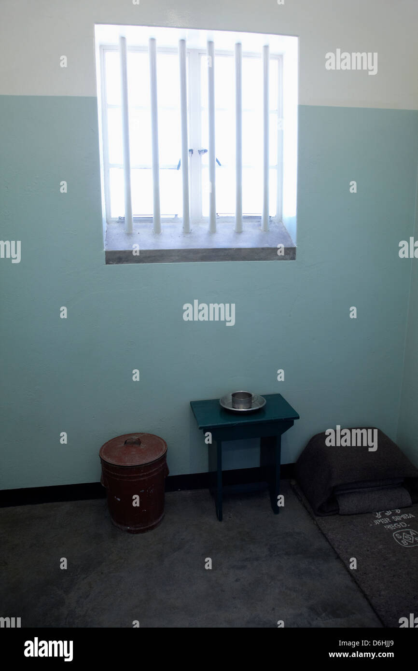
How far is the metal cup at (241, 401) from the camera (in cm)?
288.1
